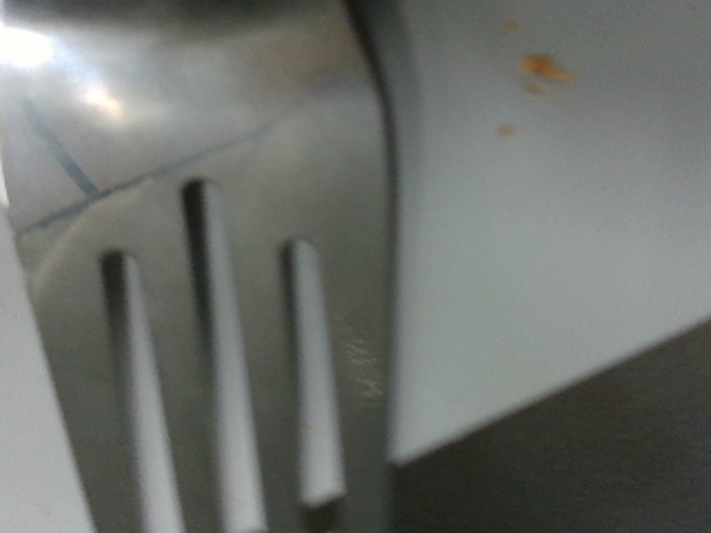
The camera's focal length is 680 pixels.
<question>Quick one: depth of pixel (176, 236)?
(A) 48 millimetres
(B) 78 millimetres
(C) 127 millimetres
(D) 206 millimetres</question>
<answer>(B)</answer>
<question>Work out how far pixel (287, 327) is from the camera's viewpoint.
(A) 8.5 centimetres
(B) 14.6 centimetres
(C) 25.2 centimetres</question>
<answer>(A)</answer>
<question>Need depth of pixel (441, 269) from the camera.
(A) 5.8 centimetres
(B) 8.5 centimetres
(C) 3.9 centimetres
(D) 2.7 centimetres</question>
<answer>(B)</answer>
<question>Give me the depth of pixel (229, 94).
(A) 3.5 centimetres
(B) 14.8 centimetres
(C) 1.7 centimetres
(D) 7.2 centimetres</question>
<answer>(D)</answer>
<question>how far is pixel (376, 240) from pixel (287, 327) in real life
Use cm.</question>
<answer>1.6 centimetres</answer>
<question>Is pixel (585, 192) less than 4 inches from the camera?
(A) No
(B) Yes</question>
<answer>(B)</answer>
